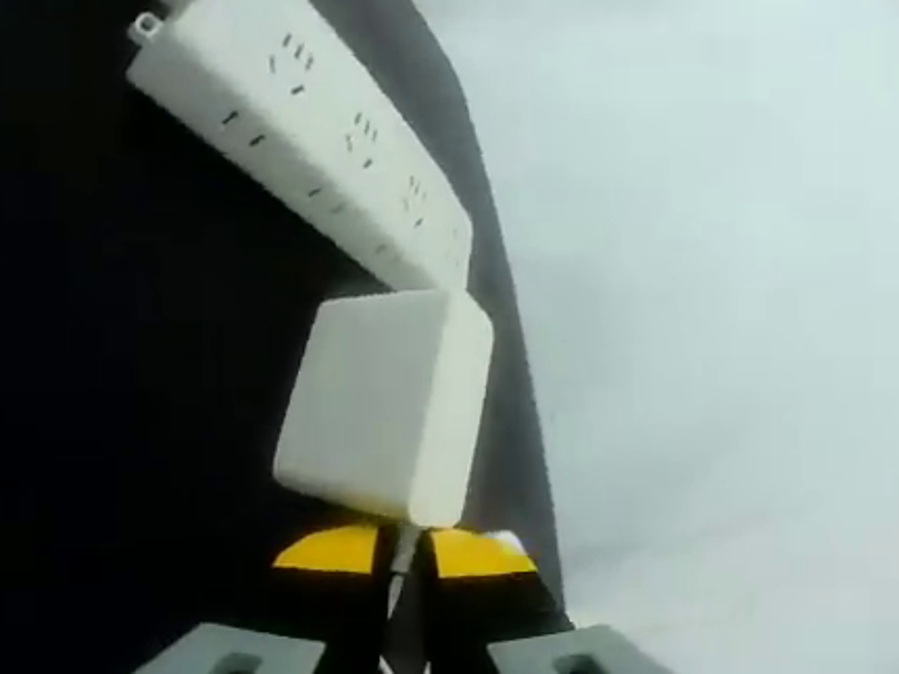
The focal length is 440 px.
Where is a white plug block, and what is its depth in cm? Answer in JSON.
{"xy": [382, 424], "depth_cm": 11.7}
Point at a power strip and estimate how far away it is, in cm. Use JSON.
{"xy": [247, 65], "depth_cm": 11.1}
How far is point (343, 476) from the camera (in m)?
0.11
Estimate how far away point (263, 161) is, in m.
0.14
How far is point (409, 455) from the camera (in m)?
0.11
